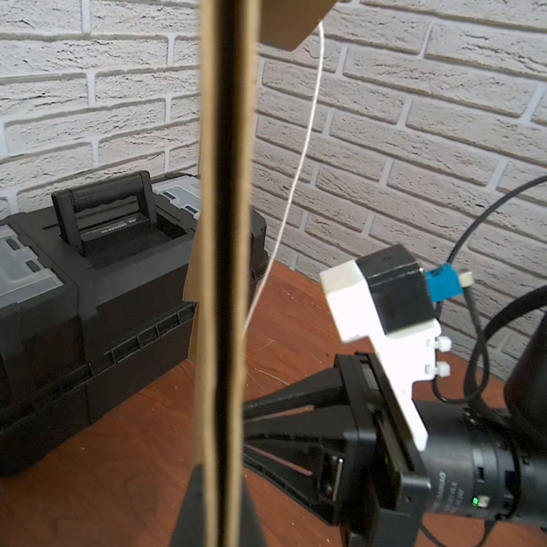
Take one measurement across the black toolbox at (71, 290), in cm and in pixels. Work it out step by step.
Actual size ≈ 23.2 cm
Opposite edges: (34, 211), (123, 400)
Size in the image = √((123 − 34)² + (400 − 211)²) = 209 px
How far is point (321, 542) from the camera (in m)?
0.382
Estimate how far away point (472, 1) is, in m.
0.499
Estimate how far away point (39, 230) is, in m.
0.430
